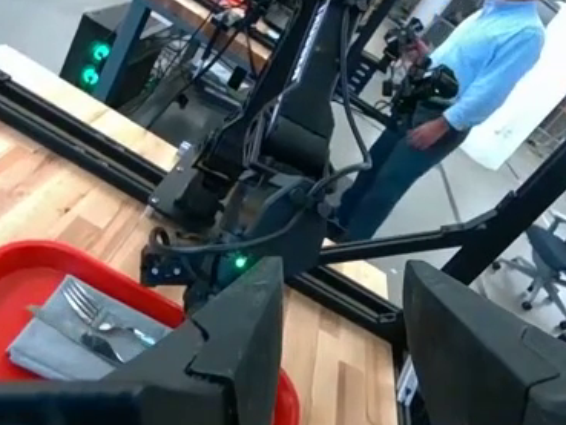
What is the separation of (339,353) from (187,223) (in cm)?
28.2

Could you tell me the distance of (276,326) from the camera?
0.298 ft

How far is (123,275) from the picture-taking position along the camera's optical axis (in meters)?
0.56

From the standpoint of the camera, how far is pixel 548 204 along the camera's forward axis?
2.055ft

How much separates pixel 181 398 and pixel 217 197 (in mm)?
670

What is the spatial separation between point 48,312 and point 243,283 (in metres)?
0.46

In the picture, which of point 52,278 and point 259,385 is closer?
point 259,385

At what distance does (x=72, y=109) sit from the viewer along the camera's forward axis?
78.3cm

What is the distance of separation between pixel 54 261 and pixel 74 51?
183.9cm

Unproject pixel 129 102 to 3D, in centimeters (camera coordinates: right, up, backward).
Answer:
(-72.6, 52.5, -237.5)

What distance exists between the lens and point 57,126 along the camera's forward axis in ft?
2.38

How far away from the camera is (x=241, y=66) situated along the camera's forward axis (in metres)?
1.69

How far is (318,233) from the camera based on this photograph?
1.336 ft

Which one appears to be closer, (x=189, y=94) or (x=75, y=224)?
(x=75, y=224)

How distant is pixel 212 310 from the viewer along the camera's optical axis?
3.14 inches

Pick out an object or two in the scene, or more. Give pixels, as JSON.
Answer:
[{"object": "person", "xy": [485, 65]}]

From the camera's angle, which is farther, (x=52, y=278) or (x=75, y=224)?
(x=75, y=224)

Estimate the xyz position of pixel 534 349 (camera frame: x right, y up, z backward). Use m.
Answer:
(0.034, -0.019, -0.066)
